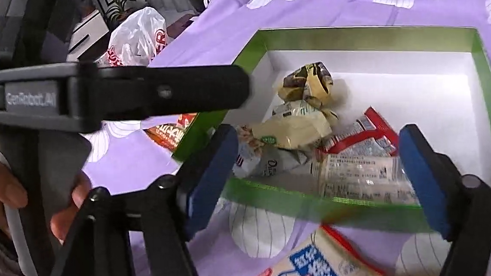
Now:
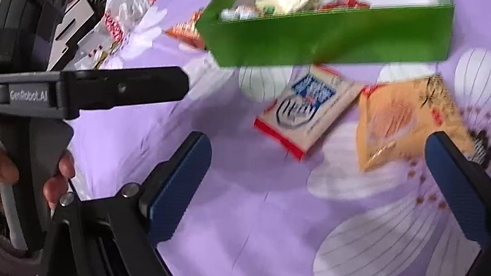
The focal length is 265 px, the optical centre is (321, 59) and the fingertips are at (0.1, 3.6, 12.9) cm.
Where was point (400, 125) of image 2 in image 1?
out of view
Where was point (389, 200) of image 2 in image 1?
out of view
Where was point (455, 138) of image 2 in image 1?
out of view
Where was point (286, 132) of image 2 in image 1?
out of view
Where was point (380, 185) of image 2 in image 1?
out of view
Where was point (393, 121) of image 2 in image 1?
out of view
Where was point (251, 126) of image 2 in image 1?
out of view
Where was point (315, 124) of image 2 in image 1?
out of view
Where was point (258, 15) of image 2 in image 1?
[254, 150]
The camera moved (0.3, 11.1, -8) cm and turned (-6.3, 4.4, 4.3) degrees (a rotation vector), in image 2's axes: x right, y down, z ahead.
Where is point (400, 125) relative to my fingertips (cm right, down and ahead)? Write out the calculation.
Same point in image 1: out of view, so can't triangulate
Depth ~ 18.4 cm
Right of the camera ~ 5.8 cm
Down from the camera ~ 4.8 cm
Offset = (right, down, depth) - fingertips = (5.8, 4.8, 18.4) - (0.1, 3.6, 12.9) = (5.7, 1.2, 5.5) cm
Would closing now pinch that exact spot? no
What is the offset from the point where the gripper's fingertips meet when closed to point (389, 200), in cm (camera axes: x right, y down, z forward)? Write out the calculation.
Same point in image 1: out of view, so can't triangulate
Depth ~ 16.8 cm
Right of the camera ~ 4.9 cm
Down from the camera ~ 10.3 cm
Offset = (right, down, depth) - fingertips = (4.9, 10.3, 16.8) - (0.1, 3.6, 12.9) = (4.8, 6.7, 3.9) cm
Would closing now pinch that exact spot? no
